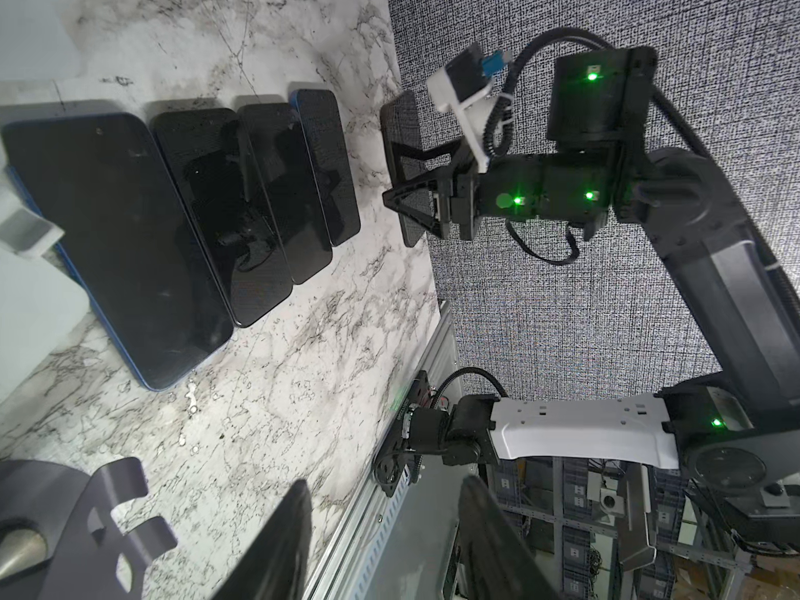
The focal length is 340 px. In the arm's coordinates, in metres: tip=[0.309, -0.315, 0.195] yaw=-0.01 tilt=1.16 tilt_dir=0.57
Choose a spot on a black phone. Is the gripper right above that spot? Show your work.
Black phone: pixel (316, 107)
Spot straight below the gripper: (60, 419)
Error right in the image: about 0.184 m
Error up in the image: about 0.252 m
Image right, in the arm's axes = (cos(yaw), sin(yaw)) = (cos(-0.01), sin(-0.01)) = (1.000, -0.010)
Image up, in the arm's axes = (-sin(yaw), cos(yaw)) = (0.010, 1.000)
Move = error right * image right + error up * image up = 0.184 * (1.000, -0.010) + 0.252 * (0.010, 1.000) = (0.187, 0.250) m
New position = tip + move = (0.309, -0.315) + (0.187, 0.250) = (0.496, -0.065) m
Length of the move = sqrt(0.187^2 + 0.250^2) = 0.312 m
Lined up (within 0.02 m)? 0.312 >= 0.02, so no
